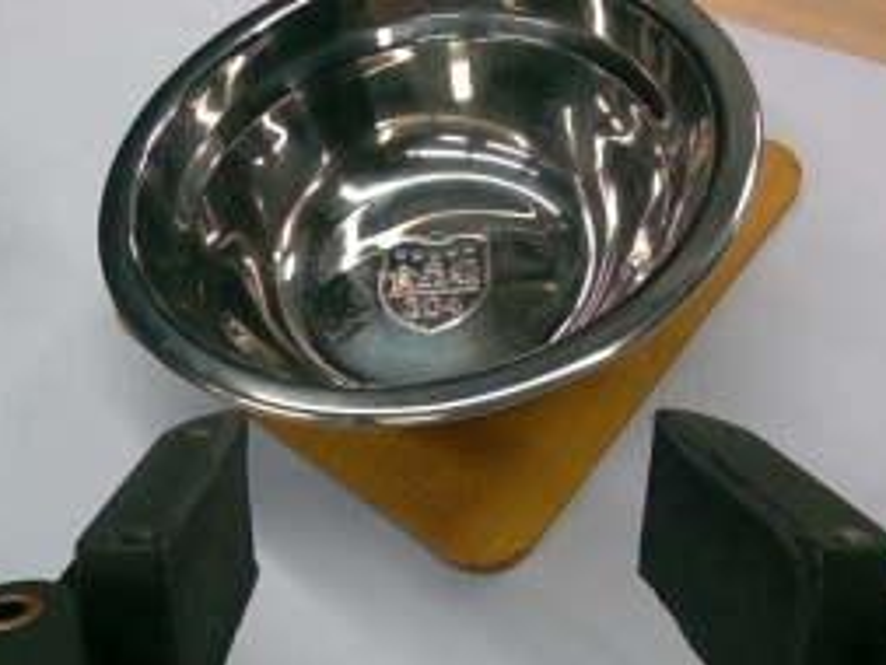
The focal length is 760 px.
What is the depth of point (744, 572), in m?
0.078
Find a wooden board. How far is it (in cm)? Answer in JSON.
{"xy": [474, 481], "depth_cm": 17.0}
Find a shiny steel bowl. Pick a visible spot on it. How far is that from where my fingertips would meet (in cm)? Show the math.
Where the fingertips would meet: at (447, 463), depth: about 11.2 cm
Shiny steel bowl: at (428, 190), depth: about 20.7 cm
Ahead = object depth - fingertip depth = 20.7 - 11.2 = 9.5 cm
Right of the fingertips: about 0.3 cm
Down from the fingertips: about -6.9 cm
Total distance = sqrt(ahead^2 + right^2 + down^2) = sqrt(9.5^2 + 0.3^2 + (-6.9)^2) = 11.7 cm
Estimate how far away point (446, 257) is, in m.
0.200
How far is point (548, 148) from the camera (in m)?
0.196
